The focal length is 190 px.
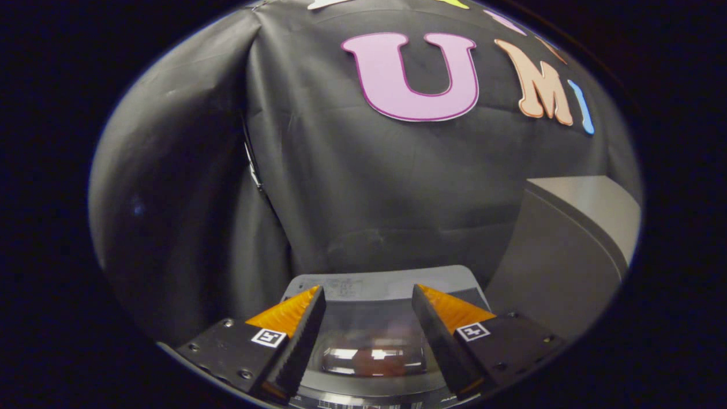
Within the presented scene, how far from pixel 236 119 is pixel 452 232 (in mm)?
433

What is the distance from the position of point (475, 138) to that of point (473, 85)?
10.1cm

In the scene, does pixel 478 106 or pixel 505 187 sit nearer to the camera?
pixel 478 106

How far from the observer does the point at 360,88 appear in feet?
0.73

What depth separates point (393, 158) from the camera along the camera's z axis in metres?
0.27

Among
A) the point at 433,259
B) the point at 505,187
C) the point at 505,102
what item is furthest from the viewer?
the point at 433,259

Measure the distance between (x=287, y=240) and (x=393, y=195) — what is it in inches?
8.37

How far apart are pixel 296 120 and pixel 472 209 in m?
0.33

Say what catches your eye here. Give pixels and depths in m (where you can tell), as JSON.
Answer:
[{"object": "black cloth wall", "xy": [365, 187], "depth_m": 0.286}, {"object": "see-through lid", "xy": [374, 342]}, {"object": "washing machine", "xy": [379, 283]}]

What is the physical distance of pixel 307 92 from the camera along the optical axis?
22.1cm

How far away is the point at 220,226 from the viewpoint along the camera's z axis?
242 millimetres

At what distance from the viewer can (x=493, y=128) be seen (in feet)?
0.73

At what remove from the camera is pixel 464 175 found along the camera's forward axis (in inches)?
10.40

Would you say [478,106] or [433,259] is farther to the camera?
[433,259]

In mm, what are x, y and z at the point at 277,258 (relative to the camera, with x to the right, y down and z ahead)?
(-166, 116, 322)

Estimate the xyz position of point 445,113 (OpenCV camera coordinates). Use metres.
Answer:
(0.115, -0.151, 0.223)

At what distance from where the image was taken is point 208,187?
8.40 inches

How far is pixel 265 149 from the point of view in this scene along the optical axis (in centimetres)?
25.1
